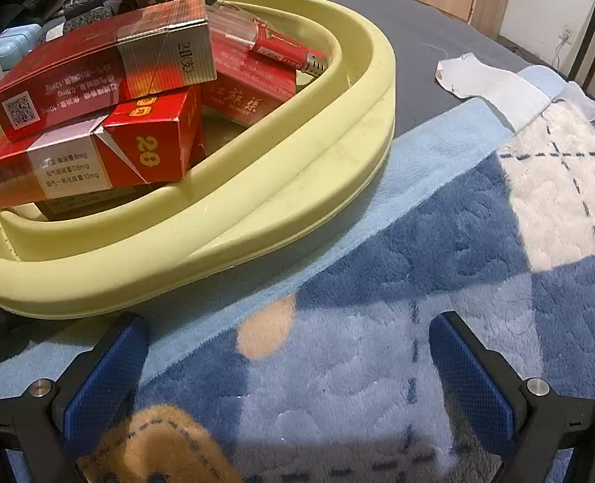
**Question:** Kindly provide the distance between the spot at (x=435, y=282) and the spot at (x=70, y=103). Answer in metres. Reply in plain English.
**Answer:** About 0.135 metres.

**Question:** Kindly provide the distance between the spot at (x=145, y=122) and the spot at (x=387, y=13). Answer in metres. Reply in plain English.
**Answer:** About 0.258 metres.

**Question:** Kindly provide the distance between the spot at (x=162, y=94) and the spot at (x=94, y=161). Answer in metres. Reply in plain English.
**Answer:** About 0.029 metres.

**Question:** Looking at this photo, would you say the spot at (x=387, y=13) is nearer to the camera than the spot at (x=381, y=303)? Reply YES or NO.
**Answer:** NO

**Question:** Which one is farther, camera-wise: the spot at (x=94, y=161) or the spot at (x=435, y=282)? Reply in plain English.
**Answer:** That's the spot at (x=435, y=282).

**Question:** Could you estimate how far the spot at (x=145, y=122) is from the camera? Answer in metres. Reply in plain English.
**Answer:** 0.083 metres from the camera.

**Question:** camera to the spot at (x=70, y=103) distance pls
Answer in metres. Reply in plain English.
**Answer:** About 0.083 metres from the camera.

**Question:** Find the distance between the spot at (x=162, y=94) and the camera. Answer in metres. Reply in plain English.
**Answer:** Depth: 0.091 metres.

